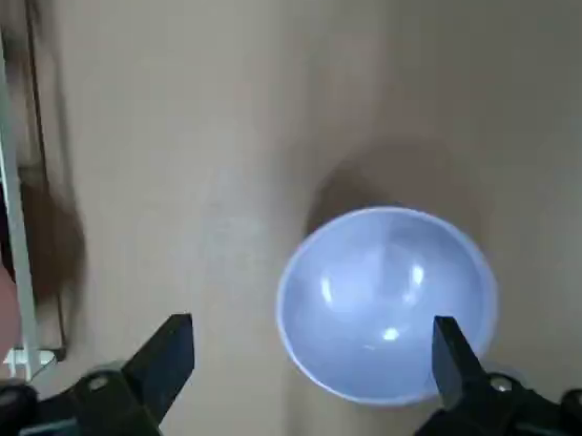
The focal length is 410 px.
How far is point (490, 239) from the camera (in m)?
0.295
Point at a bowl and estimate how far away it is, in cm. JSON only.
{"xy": [367, 284], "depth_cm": 29.1}
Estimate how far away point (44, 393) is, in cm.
32.5
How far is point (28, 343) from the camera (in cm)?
29.3
